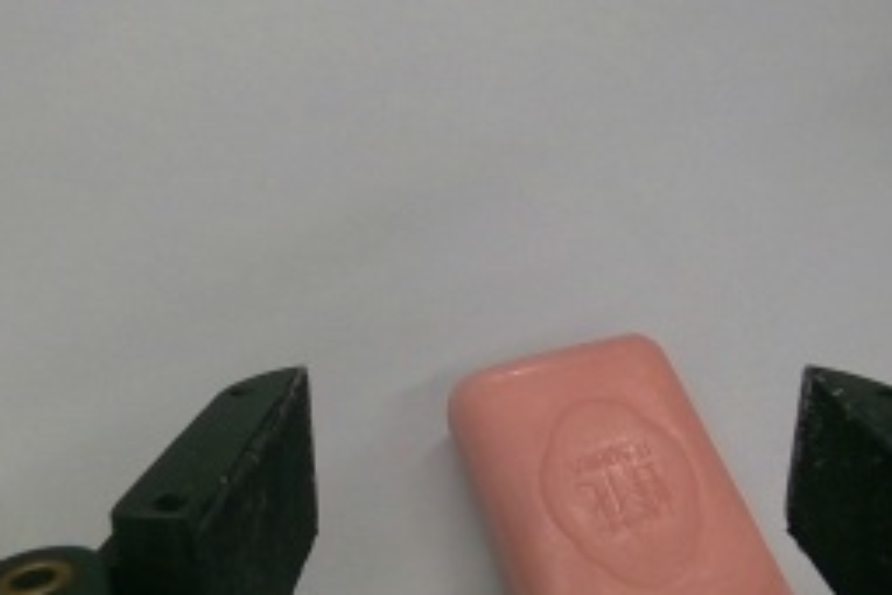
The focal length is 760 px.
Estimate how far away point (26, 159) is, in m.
0.232
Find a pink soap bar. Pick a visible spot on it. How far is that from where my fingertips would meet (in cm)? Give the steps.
Where the fingertips would meet: at (537, 425), depth ≈ 11.4 cm
Pink soap bar: at (645, 582), depth ≈ 14.8 cm
Forward = object depth − fingertip depth = 14.8 − 11.4 = 3.4 cm
Right of the fingertips ≈ 2.4 cm
Down from the fingertips ≈ 3.3 cm
Distance = √(forward² + right² + down²) = √(3.4² + 2.4² + 3.3²) = 5.3 cm
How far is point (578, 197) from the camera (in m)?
0.238
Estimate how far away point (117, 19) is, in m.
0.268
